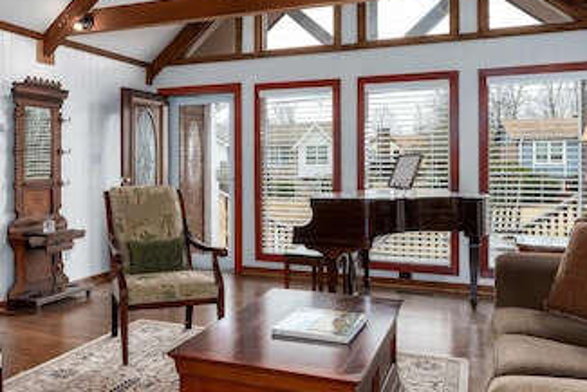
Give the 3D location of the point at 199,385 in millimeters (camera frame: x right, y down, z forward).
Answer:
(-361, 712, 2193)

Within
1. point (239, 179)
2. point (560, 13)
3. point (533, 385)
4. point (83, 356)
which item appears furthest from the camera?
point (239, 179)

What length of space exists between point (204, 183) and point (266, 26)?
6.90 ft

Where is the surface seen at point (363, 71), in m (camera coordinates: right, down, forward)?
(0.71, -1.31, 6.24)

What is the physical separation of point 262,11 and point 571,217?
11.2 feet

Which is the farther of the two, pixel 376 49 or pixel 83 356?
pixel 376 49

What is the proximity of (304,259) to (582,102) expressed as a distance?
2.99 m

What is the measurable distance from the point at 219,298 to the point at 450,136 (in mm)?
3298

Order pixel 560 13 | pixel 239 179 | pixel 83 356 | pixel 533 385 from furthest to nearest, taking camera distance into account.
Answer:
1. pixel 239 179
2. pixel 560 13
3. pixel 83 356
4. pixel 533 385

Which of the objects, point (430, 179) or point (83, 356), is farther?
point (430, 179)

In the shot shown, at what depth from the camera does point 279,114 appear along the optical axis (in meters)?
6.63

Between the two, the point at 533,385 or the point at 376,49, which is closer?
the point at 533,385

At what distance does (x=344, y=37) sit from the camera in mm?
6304

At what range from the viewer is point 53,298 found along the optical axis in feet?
16.2

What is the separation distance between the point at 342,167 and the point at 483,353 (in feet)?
8.95

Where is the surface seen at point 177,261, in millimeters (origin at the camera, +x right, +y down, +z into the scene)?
(-844, 468, 4146)

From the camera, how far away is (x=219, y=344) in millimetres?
2357

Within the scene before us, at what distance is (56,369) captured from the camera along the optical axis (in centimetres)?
336

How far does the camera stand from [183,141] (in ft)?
23.4

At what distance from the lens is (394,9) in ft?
20.3

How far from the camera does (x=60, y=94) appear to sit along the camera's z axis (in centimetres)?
540

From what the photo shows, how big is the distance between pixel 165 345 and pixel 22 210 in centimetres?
217

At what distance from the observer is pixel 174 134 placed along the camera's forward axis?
7083mm
